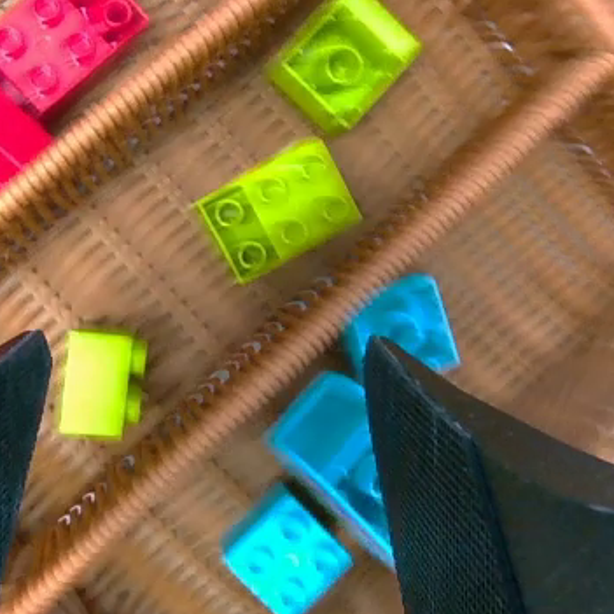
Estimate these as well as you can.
Input: If the red lego at [48, 48] is dragged toward the green brick at [350, 49], which side of the red lego at [48, 48] trails, right or left?
Output: left
Input: If a tape measure were stretched from the yellow-green brick at [105, 362] to the green brick at [350, 49], which way would it unroll in the image, right or left?
Output: right
